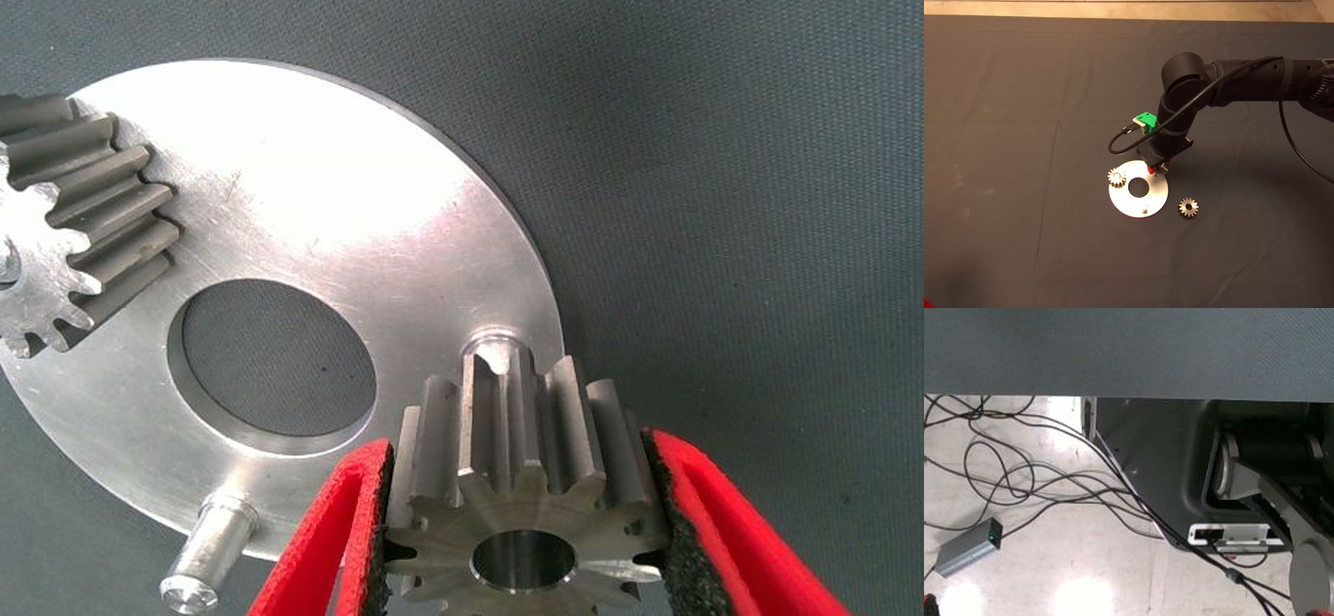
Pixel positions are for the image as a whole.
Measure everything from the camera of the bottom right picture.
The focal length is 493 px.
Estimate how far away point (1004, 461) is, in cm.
132.1
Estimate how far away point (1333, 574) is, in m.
0.503
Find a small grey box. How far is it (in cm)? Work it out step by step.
Location: (968, 550)
Opposite edges: (933, 567), (1002, 528)
Apparent size = sqrt((1002 - 933)^2 + (567 - 528)^2) = 79 px
Actual size: about 23.7 cm
Distance = focal length * actual size / apparent size = 493 * 23.7 / 79 = 147.9 cm
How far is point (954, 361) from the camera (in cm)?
19.9
